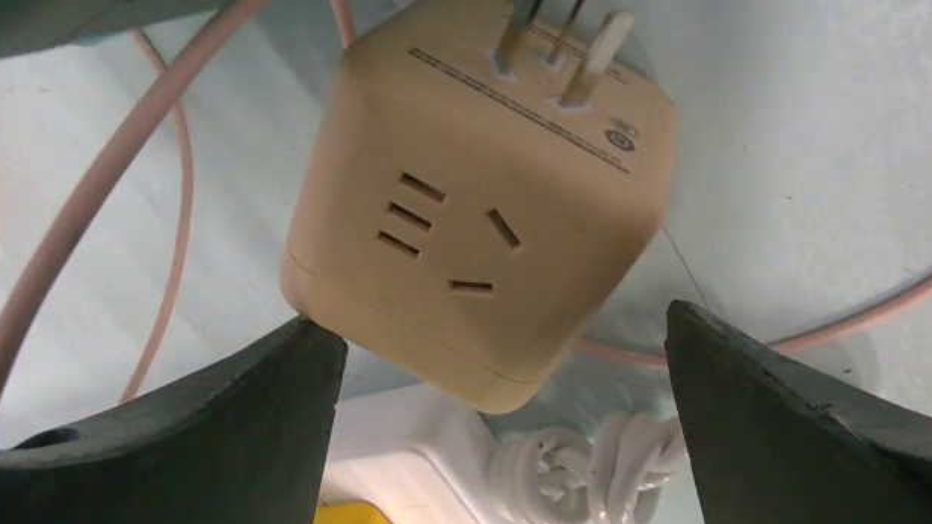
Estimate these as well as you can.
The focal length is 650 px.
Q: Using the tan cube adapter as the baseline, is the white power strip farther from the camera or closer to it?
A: farther
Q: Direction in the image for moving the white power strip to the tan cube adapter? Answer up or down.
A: up
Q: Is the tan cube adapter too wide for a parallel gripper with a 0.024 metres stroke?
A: Yes.
